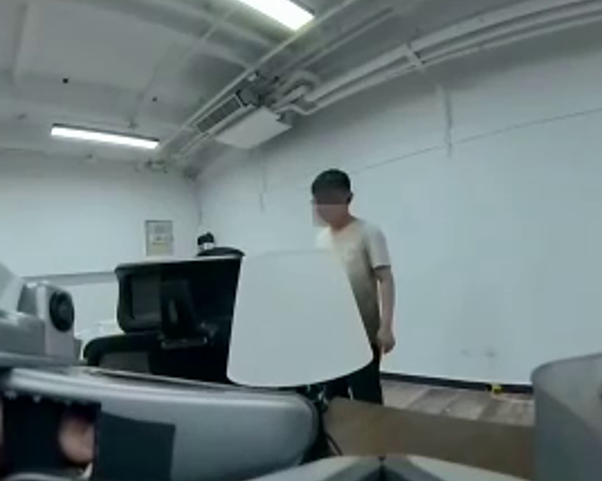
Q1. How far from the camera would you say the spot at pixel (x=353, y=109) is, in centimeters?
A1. Around 343.9 cm.

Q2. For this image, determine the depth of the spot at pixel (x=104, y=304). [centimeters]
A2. The spot at pixel (x=104, y=304) sits about 447.7 cm away.

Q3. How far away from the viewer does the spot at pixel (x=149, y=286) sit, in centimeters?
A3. 71.9 cm or so.

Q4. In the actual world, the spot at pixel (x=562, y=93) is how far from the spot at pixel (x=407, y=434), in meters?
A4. I get 2.669 m.

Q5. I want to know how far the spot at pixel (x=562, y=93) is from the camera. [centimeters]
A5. That's 196.2 cm.

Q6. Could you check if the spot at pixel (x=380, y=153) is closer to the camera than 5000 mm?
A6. yes

